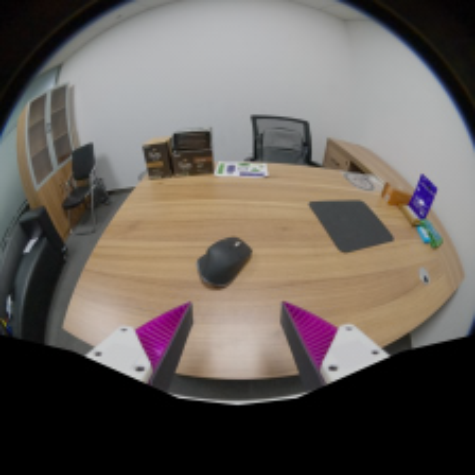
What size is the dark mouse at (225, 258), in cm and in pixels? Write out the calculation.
True size ≈ 10.7 cm
Opposite edges: (204, 280), (243, 241)
Apparent size = √((243 − 204)² + (280 − 241)²) = 55 px
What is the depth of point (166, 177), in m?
0.641
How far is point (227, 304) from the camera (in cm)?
30.6
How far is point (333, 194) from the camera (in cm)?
58.2
